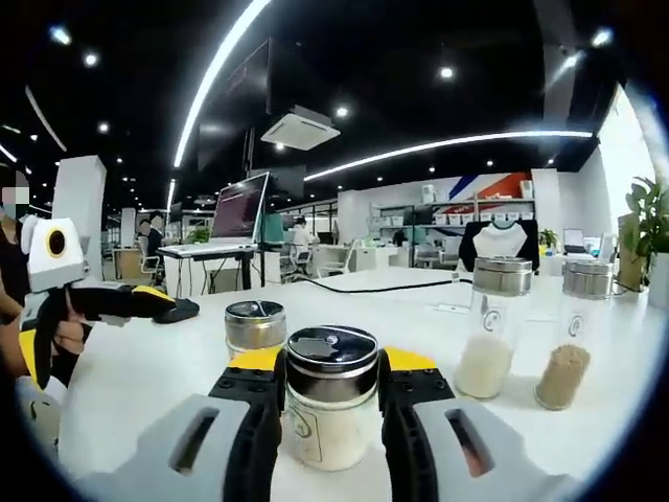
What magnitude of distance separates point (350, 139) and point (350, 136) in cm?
10.8

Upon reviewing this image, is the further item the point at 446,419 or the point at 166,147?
the point at 166,147

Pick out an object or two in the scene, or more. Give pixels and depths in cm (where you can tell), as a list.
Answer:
- upright seasoning bottle (330, 410): 8.3 cm
- white counter (157, 377)

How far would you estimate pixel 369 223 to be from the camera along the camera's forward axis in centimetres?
581.7

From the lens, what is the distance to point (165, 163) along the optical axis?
375.8 cm

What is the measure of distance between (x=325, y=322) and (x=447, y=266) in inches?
152.67

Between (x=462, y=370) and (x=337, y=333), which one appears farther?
(x=462, y=370)

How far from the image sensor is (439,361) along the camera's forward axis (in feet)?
0.685

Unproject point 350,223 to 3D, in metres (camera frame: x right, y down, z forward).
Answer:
(0.476, -0.723, 5.765)

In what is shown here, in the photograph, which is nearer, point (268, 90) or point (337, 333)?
point (337, 333)

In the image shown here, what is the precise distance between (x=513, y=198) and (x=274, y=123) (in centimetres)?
467.8

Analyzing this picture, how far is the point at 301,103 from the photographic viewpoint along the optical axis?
274.7cm

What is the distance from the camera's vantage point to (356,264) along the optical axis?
11.571 feet

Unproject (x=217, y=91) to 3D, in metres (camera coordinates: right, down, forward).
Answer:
(-1.580, -2.197, 2.143)

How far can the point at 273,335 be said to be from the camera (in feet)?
0.434

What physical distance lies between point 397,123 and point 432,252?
2.522 m

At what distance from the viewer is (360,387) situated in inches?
3.39

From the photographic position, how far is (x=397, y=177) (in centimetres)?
526.1
